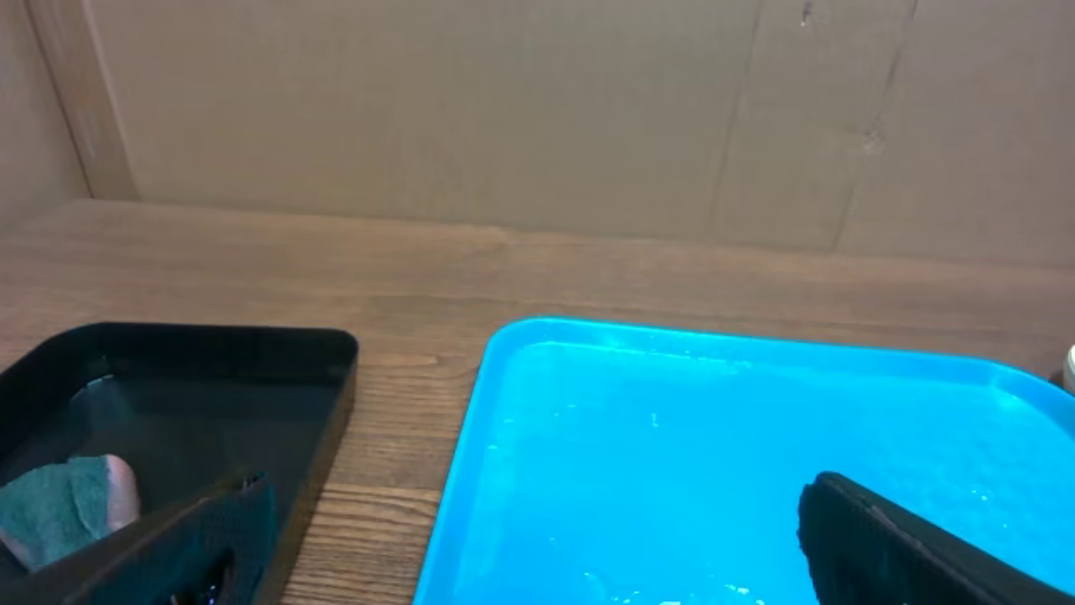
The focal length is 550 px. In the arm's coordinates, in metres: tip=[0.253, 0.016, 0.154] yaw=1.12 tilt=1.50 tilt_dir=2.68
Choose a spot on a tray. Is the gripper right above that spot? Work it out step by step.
Tray: pixel (738, 439)
Going straight down, the gripper lands: below the image
Error right in the image ≈ 0.138 m
Error up in the image ≈ 0.190 m
Image right, in the arm's axes = (cos(yaw), sin(yaw)) = (cos(1.12), sin(1.12)) = (0.436, 0.900)
Image up, in the arm's axes = (-sin(yaw), cos(yaw)) = (-0.900, 0.436)
Move = error right * image right + error up * image up = 0.138 * (0.436, 0.900) + 0.190 * (-0.900, 0.436) = (-0.111, 0.207) m
New position = tip + move = (0.253, 0.016) + (-0.111, 0.207) = (0.142, 0.223) m
Distance to move = sqrt((-0.111)^2 + 0.207^2) = 0.235 m
Lined up (within 0.02 m)? 0.235 >= 0.02, so no
